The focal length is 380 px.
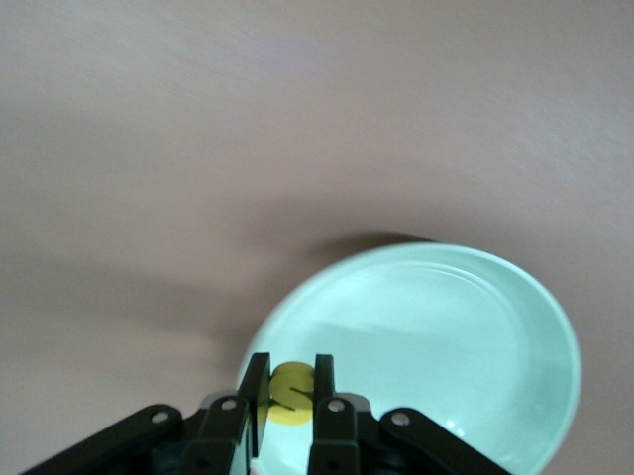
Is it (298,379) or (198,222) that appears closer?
(298,379)

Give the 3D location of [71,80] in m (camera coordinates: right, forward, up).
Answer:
(-0.125, 0.192, 0.080)

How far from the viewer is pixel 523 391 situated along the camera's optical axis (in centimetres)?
24.5

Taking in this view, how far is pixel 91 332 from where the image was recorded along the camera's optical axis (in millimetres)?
227

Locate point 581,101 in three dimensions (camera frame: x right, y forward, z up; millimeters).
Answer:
(146, 211, 77)

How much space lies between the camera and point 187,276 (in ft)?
0.727

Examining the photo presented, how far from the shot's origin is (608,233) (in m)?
0.233

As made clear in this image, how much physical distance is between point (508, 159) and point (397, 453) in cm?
17.6

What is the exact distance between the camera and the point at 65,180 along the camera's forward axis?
0.204 metres

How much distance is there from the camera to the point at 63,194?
205mm

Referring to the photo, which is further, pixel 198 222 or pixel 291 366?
pixel 198 222

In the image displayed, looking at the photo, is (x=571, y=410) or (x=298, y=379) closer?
(x=298, y=379)

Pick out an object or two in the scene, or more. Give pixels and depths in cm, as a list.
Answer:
- green plate [446, 328]: 23.4 cm

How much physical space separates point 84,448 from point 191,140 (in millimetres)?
150

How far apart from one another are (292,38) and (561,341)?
227 millimetres

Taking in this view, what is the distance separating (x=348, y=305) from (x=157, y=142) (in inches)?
5.45

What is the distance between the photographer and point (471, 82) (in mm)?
205

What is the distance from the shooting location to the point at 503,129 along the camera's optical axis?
21.2cm
